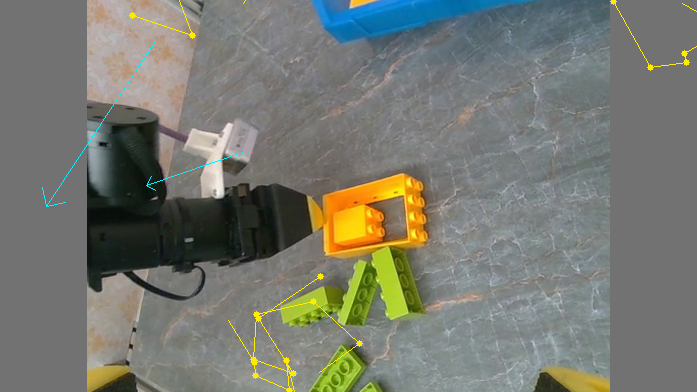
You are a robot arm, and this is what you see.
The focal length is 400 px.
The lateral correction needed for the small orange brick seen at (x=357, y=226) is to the right.
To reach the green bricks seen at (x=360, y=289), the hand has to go right.
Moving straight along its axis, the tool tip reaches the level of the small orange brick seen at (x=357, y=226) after 28.1 centimeters.
